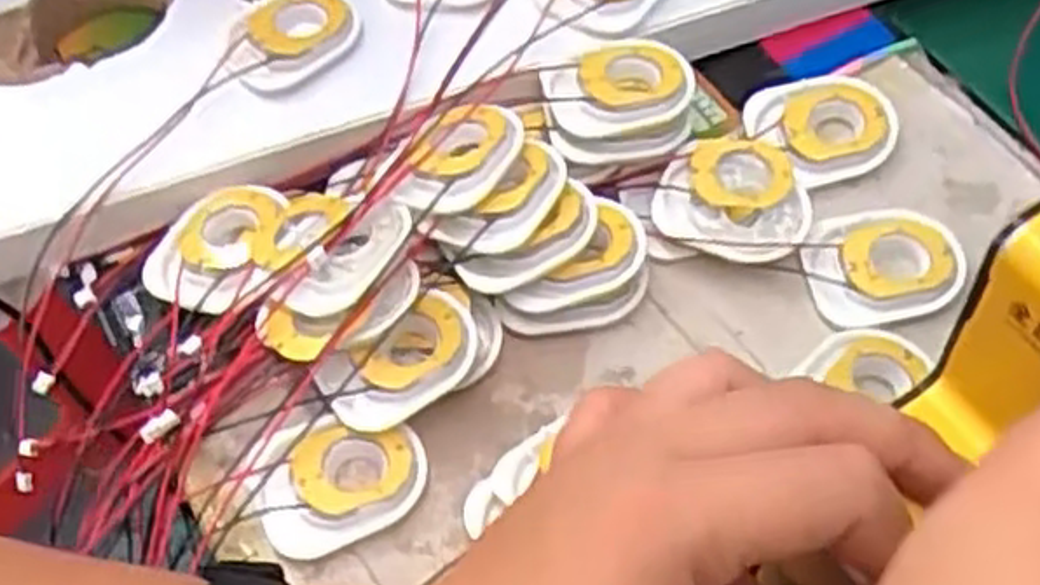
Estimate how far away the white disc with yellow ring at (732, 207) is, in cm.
44.7
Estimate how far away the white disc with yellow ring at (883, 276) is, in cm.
43.1
